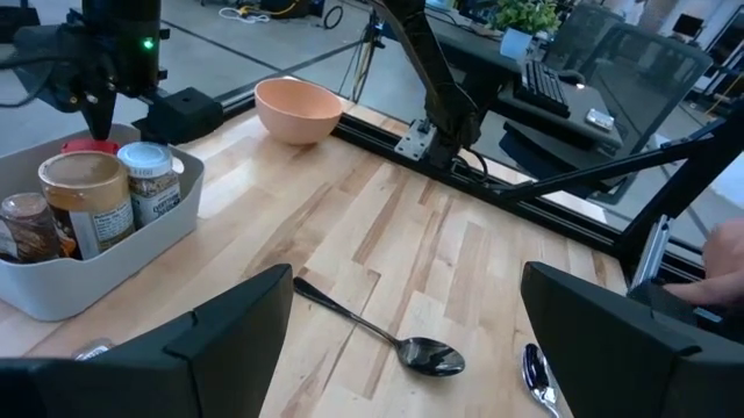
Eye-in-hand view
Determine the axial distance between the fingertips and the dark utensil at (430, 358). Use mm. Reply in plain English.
Along where the gripper points, the separation between its tips and the dark utensil at (430, 358) is 205mm.
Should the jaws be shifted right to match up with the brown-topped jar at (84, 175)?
nope
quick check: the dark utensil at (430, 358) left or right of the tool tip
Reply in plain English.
With the gripper as reference, the dark utensil at (430, 358) sits to the right.
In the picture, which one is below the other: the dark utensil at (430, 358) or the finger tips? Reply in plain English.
The dark utensil at (430, 358) appears below the finger tips in the picture.
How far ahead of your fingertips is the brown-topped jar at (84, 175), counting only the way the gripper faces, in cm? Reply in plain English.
Looking down the gripper's axis, the fingertips are behind the brown-topped jar at (84, 175) by 20cm.
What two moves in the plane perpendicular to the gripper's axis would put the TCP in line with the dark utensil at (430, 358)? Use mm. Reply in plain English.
The in-plane displacement from the gripper axis to the dark utensil at (430, 358) amounts to 44mm right and 208mm down.
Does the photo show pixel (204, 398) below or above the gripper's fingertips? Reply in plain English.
In the photo, pixel (204, 398) is below the gripper's fingertips.
